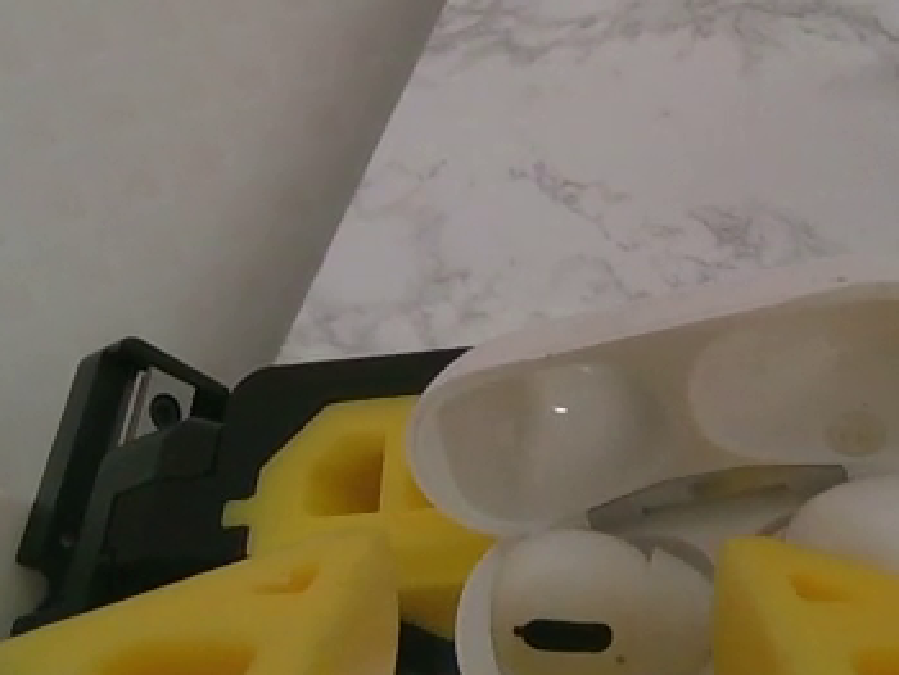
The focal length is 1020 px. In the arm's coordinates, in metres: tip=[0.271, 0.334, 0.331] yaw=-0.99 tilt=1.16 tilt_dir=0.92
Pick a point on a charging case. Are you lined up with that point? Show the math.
Charging case: pixel (717, 404)
Where the gripper would land if it went straight down: (575, 584)
Offset right in the picture ≈ 0.016 m
Offset up in the picture ≈ 0.015 m
Picture right, in the arm's axes = (cos(yaw), sin(yaw)) = (cos(-0.99), sin(-0.99)) = (0.549, -0.836)
Picture up, in the arm's axes = (-sin(yaw), cos(yaw)) = (0.836, 0.549)
Move = offset right * picture right + offset up * picture up = 0.016 * (0.549, -0.836) + 0.015 * (0.836, 0.549) = (0.021, -0.005) m
New position = tip + move = (0.271, 0.334) + (0.021, -0.005) = (0.292, 0.329) m
Distance to move = sqrt(0.021^2 + (-0.005)^2) = 0.022 m
Lined up (within 0.02 m)? 0.022 >= 0.02, so no
